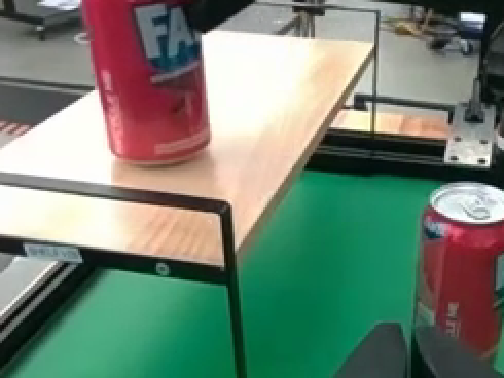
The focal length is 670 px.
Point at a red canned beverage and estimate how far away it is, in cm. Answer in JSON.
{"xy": [145, 50], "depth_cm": 37.1}
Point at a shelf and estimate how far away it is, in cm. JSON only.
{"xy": [270, 107], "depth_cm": 50.4}
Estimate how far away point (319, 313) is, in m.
0.534
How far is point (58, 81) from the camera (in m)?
3.475
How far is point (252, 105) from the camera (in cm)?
50.8
